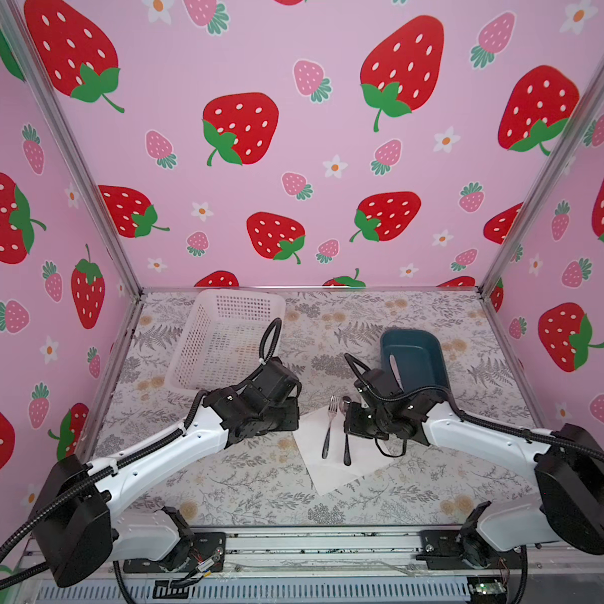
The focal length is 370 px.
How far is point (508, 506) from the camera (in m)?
0.593
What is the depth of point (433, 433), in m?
0.593
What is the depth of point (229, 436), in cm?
55.5
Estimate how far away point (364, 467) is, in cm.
86.8
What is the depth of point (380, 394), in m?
0.680
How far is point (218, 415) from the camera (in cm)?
54.7
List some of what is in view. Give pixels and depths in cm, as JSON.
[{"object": "right aluminium corner post", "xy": [536, 218], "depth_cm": 103.6}, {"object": "aluminium base rail", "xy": [262, 564], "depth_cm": 74.5}, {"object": "aluminium corner frame post", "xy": [132, 263], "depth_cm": 119.4}]
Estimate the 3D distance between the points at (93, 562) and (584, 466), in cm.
63.4
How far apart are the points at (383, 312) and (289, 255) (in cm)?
35.5
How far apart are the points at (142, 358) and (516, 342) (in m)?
1.126
